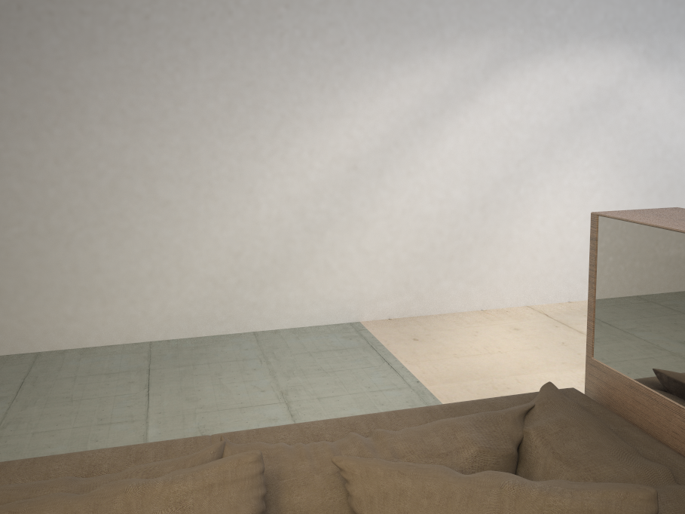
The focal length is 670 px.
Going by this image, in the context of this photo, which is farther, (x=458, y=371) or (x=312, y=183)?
(x=312, y=183)

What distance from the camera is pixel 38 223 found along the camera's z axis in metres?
3.53

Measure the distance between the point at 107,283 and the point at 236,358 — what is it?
2.80 ft

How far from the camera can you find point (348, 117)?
386 cm

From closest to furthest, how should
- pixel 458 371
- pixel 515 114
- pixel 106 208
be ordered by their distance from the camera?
pixel 458 371 → pixel 106 208 → pixel 515 114

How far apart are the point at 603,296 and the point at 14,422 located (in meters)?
2.43

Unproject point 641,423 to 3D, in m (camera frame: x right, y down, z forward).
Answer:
(0.59, 0.33, 1.35)

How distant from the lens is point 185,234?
12.3 ft

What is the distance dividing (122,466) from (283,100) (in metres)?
2.85

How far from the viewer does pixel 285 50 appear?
3.69m

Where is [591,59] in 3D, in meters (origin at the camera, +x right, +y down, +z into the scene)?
(1.59, -1.26, 4.20)

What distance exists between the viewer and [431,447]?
3.86 feet

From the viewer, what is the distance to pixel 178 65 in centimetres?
356

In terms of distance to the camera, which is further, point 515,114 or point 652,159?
point 652,159

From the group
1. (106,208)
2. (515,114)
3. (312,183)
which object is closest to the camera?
(106,208)

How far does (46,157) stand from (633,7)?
3.67 m

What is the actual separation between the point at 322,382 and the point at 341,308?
3.08 ft

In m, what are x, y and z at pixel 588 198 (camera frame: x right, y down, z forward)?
(1.62, -0.39, 4.38)

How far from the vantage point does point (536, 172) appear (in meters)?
4.25

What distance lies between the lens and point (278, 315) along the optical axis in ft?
13.1

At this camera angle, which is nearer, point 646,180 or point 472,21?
point 472,21

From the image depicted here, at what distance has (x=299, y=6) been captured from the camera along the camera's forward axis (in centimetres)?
367

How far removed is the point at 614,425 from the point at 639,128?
11.8ft
